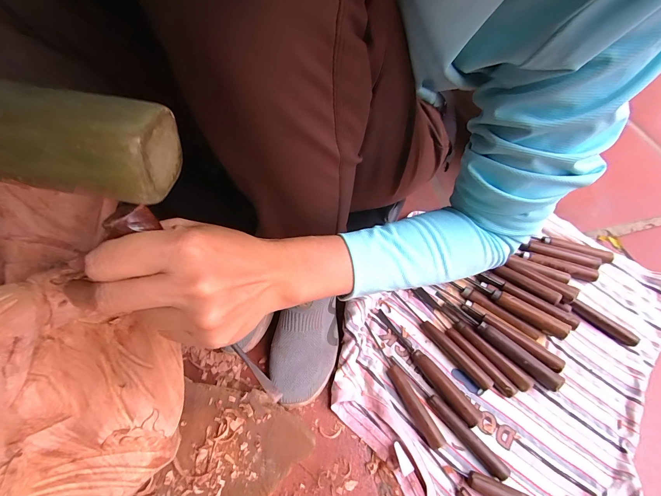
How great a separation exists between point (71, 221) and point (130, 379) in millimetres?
150

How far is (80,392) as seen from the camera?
0.209 metres

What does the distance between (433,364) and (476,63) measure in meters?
0.352

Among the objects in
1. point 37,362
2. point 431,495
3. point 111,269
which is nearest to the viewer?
point 111,269

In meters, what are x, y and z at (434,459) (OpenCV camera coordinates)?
(0.124, 0.252, 0.372)

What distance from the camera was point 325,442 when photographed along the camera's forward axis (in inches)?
15.10

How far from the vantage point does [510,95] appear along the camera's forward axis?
0.202 meters

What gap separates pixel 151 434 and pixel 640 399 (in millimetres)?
580

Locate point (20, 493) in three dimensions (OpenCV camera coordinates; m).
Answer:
(-0.185, 0.146, 0.186)

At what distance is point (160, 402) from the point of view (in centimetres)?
23.7

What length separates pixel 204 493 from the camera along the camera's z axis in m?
0.296

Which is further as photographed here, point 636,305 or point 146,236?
point 636,305

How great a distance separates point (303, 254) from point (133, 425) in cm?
17.2

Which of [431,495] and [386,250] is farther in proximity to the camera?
[431,495]

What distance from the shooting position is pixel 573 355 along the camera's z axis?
45.4 centimetres

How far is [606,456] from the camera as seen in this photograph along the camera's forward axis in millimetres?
389

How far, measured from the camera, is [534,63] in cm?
17.5

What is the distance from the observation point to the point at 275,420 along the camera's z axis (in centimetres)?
33.2

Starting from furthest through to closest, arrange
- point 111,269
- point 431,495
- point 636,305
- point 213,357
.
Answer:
point 636,305 > point 213,357 > point 431,495 > point 111,269

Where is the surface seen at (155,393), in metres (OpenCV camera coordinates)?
(-0.133, 0.110, 0.236)

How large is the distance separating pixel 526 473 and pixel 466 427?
0.085 metres

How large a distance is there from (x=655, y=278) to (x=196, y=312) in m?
0.718
